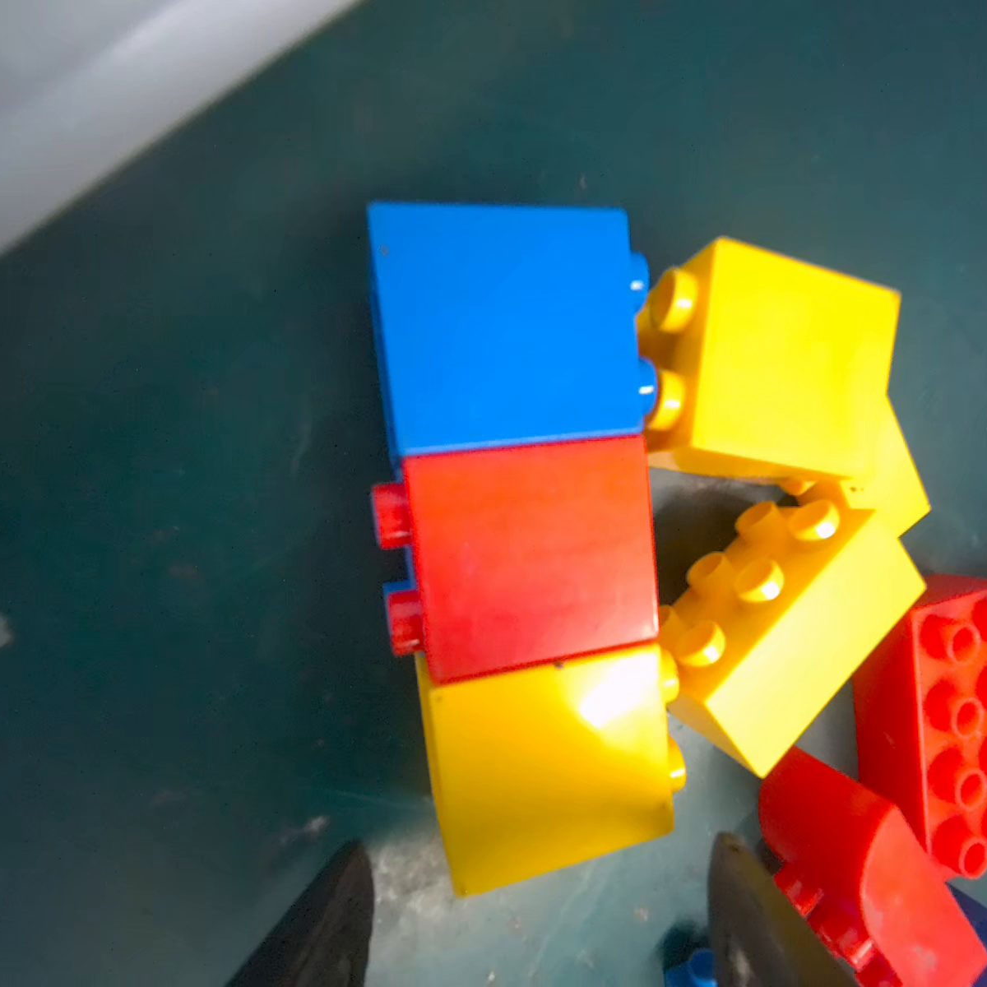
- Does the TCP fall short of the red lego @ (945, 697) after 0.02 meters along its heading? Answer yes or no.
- yes
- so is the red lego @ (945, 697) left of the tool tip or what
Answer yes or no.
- no
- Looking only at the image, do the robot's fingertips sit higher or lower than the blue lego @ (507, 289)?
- lower
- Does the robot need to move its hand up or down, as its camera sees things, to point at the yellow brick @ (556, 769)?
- up
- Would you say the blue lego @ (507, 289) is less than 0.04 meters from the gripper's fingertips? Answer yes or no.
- no
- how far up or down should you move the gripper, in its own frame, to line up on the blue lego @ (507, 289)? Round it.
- up 0.08 meters
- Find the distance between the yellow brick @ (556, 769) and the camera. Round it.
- around 0.09 meters
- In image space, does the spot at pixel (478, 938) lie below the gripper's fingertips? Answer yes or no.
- yes
